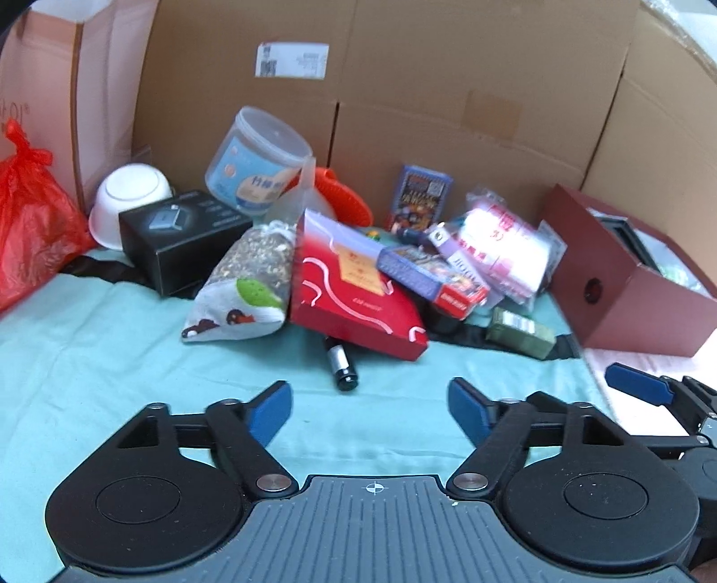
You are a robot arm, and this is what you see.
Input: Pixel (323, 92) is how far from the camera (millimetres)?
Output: I'd say 313 millimetres.
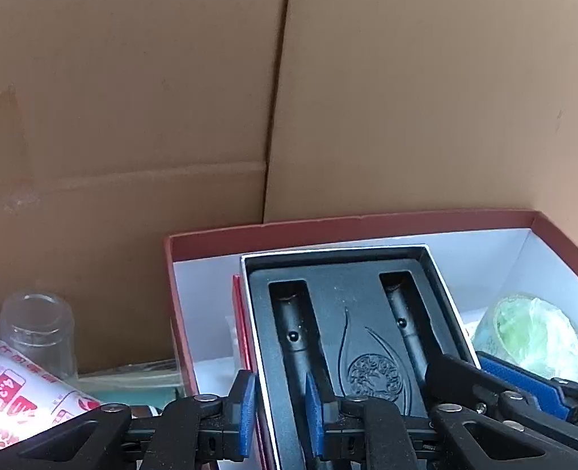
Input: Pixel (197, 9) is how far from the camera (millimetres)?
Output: I'd say 171 millimetres.
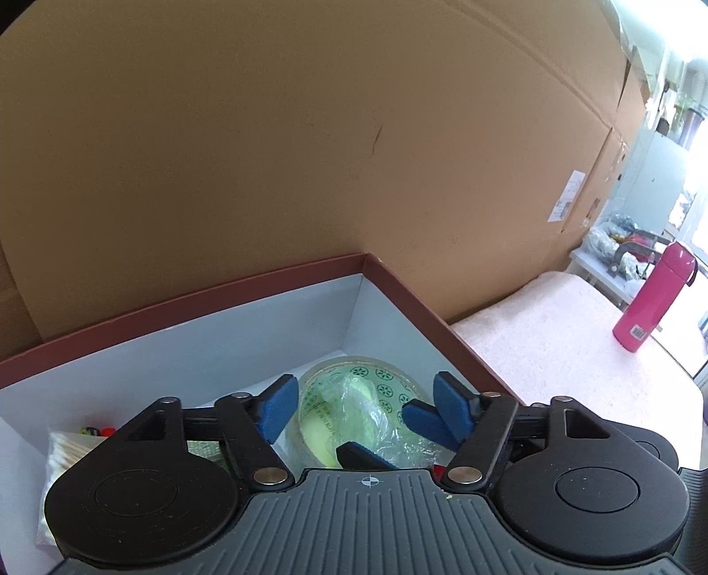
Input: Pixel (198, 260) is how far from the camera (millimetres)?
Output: I'd say 161 millimetres.
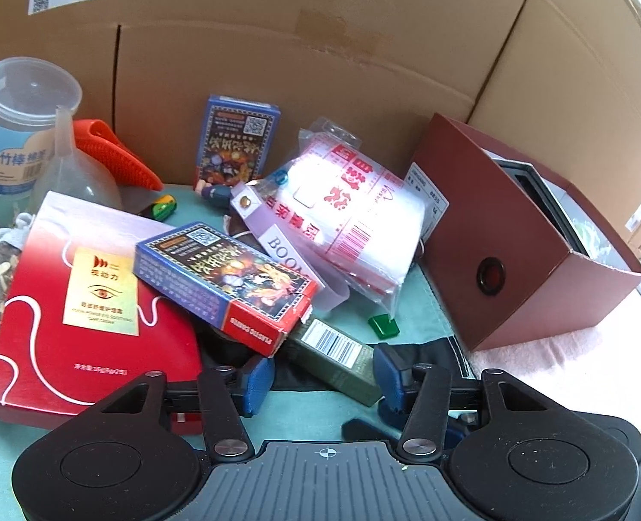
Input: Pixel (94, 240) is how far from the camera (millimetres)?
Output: I'd say 146 millimetres.
